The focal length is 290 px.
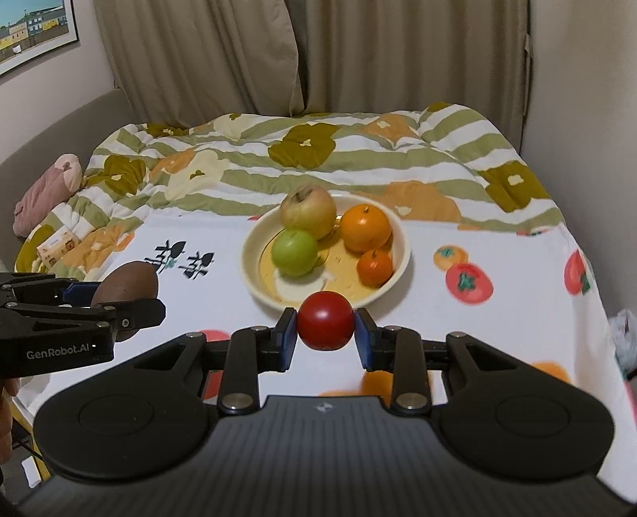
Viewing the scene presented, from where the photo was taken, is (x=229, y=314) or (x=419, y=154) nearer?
(x=229, y=314)

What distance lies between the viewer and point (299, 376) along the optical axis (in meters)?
0.258

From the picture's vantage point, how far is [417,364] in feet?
0.240

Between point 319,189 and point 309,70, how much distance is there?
1.026 m

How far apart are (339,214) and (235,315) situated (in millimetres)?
197

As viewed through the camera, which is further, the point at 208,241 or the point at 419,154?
the point at 419,154

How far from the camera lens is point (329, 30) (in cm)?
103.1

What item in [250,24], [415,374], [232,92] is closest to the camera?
[415,374]

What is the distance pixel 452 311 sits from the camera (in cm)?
28.9

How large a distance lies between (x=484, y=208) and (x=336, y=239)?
1.588 ft

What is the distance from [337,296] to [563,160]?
1157mm

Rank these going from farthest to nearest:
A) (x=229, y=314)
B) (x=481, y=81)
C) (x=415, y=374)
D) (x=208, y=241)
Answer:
(x=481, y=81), (x=208, y=241), (x=229, y=314), (x=415, y=374)

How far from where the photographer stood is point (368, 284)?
31.6 centimetres

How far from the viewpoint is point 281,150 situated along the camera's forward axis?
3.283 ft

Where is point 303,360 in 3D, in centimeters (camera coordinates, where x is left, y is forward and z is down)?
(1.9, 27.1, 11.1)

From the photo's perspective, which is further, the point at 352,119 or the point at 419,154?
the point at 352,119

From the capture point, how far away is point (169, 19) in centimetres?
102.2

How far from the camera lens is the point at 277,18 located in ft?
2.957

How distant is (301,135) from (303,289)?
83.1 cm

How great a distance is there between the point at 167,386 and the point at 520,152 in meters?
1.575

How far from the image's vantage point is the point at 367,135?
0.907m

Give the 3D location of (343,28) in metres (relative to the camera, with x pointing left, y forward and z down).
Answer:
(-0.090, 1.021, -0.923)

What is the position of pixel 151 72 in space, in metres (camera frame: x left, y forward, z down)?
(0.946, 1.236, -0.951)
